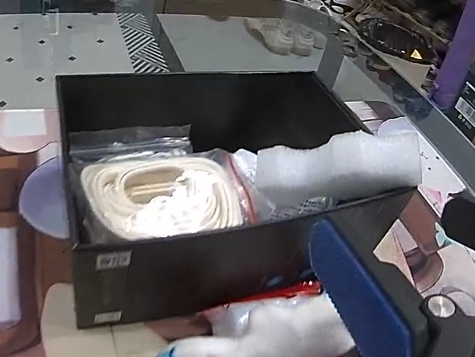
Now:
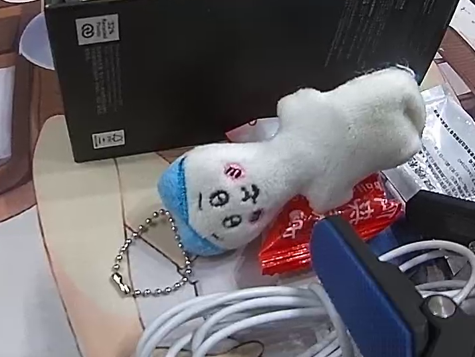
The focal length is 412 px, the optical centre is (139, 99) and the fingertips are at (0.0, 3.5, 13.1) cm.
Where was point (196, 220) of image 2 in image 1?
out of view
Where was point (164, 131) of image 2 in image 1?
[153, 309]
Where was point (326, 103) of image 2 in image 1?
[285, 319]
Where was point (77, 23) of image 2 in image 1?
[98, 257]
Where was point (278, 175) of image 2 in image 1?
out of view
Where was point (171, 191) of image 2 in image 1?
out of view
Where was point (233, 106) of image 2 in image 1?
[211, 290]
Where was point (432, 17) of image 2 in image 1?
[387, 211]
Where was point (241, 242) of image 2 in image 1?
out of view
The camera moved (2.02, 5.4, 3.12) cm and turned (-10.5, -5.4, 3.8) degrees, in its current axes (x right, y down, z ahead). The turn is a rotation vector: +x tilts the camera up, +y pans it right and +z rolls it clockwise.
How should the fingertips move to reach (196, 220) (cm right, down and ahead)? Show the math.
Match in image 1: out of view, so can't triangulate
Estimated depth ≈ 12.5 cm
Right of the camera = (x − centre x) × depth / focal length = (196 − 139) × 12.5 / 412 = 1.7 cm
Down from the camera = (y − centre y) × depth / focal length = (220 − 99) × 12.5 / 412 = 3.7 cm
Offset = (right, down, depth) − fingertips = (1.7, 3.7, 12.5) − (0.0, 3.5, 13.1) = (1.7, 0.2, -0.6) cm
Between the fingers? yes
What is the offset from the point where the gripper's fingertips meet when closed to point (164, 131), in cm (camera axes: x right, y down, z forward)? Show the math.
Match in image 1: (153, 309)
Lens distortion: too large to triangulate
Estimated depth ≈ 16.3 cm
Right of the camera = (x − centre x) × depth / focal length = (164 − 139) × 16.3 / 412 = 1.0 cm
Down from the camera = (y − centre y) × depth / focal length = (131 − 99) × 16.3 / 412 = 1.3 cm
Offset = (right, down, depth) − fingertips = (1.0, 1.3, 16.3) − (0.0, 3.5, 13.1) = (1.0, -2.2, 3.2) cm
Between the fingers? no
